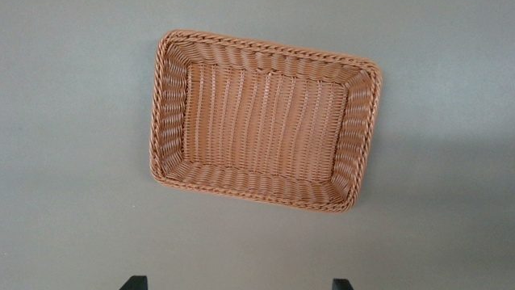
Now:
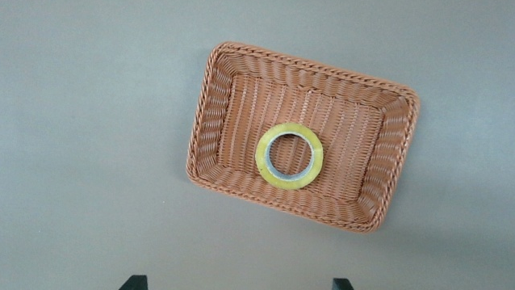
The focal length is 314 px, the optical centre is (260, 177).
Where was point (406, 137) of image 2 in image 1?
[371, 111]
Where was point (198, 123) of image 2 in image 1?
[156, 121]
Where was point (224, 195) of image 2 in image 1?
[195, 193]
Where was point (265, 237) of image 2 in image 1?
[243, 229]
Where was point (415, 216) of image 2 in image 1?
[389, 188]
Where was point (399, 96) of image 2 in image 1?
[361, 70]
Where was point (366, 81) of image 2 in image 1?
[325, 58]
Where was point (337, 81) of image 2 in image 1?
[296, 61]
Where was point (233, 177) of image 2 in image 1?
[202, 172]
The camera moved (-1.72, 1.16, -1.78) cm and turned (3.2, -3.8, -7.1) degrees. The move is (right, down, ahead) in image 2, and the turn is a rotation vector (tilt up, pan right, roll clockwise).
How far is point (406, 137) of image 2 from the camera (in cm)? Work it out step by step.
Same point in image 1: (371, 111)
Lens distortion: small
Corrected for the turn = (371, 111) rotated by (-3.2, 3.8, 7.1) degrees = (400, 143)
Shift in x = 400 - 406 = -6 px, too small to triangulate
Estimated depth ~ 48.4 cm
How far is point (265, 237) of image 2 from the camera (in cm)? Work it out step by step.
Same point in image 1: (243, 229)
Lens distortion: small
Corrected for the turn = (243, 229) rotated by (-3.2, 3.8, 7.1) degrees = (256, 246)
Shift in x = 256 - 265 = -9 px, too small to triangulate
Estimated depth ~ 60.4 cm
